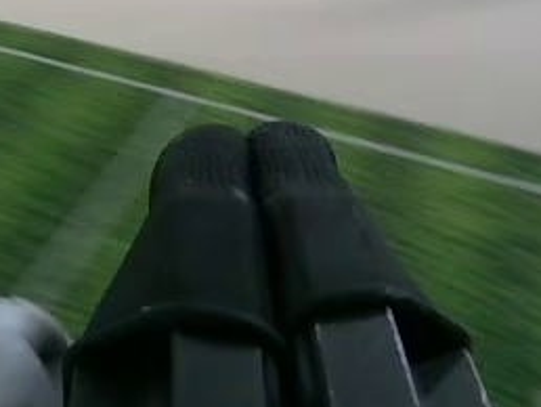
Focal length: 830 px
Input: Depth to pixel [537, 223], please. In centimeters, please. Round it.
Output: It's 16 centimeters away.
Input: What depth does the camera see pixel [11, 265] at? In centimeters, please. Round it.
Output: 14 centimeters, roughly.
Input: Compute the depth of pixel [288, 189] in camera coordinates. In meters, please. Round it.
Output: Estimated at 0.08 meters.
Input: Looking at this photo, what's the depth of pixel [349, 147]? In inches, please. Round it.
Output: 7 inches.
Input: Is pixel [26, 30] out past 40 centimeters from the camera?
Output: no
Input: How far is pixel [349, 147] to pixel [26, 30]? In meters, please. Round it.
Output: Roughly 0.09 meters.
